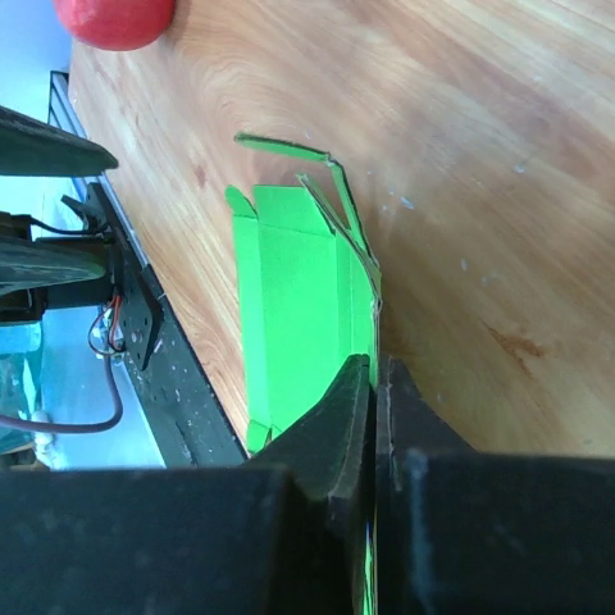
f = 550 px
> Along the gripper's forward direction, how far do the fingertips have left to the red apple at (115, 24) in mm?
278 millimetres.
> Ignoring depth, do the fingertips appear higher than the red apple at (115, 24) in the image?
No.
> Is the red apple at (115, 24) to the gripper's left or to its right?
Left.
